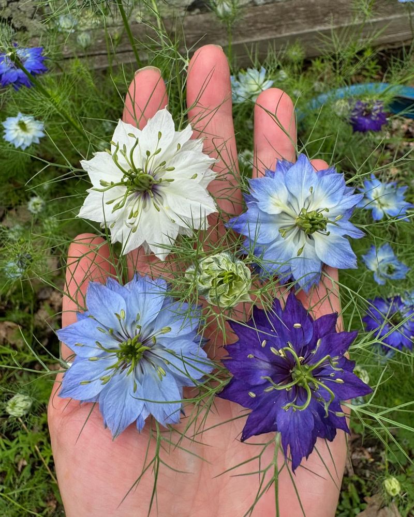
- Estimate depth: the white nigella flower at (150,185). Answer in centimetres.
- I'd estimate 21.3 centimetres.
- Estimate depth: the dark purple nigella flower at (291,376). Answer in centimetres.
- I'd estimate 20.3 centimetres.
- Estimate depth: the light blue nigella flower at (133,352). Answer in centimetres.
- I'd estimate 20.1 centimetres.
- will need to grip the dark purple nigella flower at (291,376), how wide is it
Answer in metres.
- roughly 0.047 metres
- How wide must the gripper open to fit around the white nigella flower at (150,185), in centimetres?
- I'd say 4.6 centimetres.
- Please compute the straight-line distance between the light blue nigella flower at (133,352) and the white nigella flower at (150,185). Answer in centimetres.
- My estimate is 5.3 centimetres.
